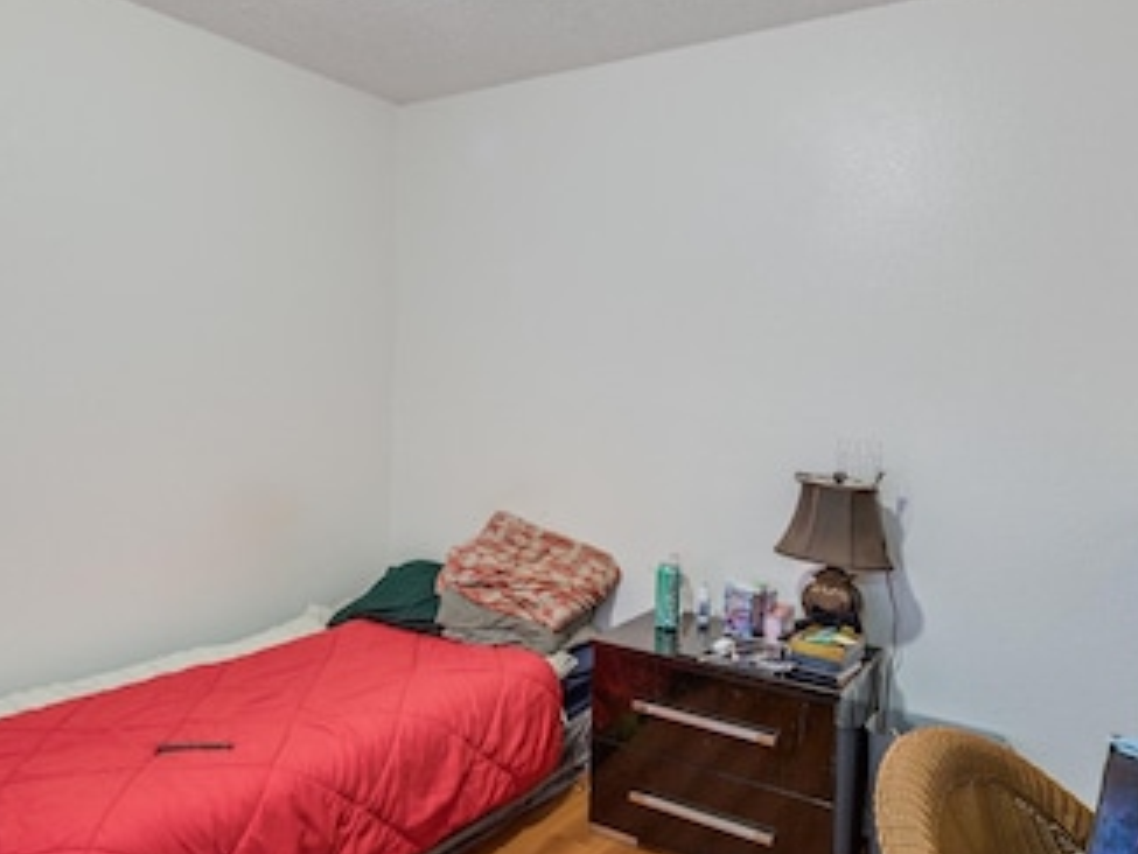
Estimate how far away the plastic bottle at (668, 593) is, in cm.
281.6
